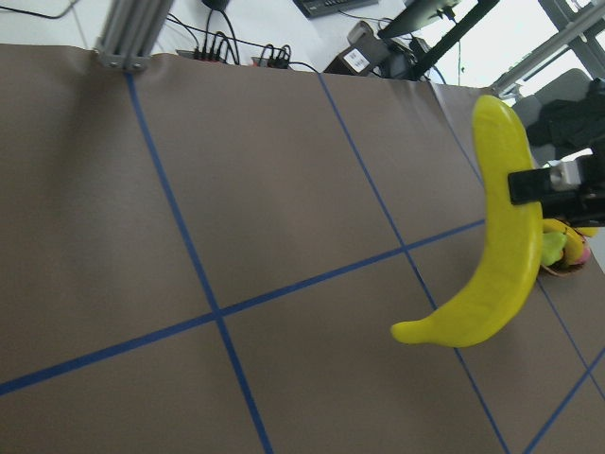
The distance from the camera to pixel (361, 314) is 667 millimetres.
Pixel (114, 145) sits 555 millimetres from the camera.
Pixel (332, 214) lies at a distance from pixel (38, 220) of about 423 millimetres.
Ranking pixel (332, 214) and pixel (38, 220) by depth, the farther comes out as pixel (332, 214).
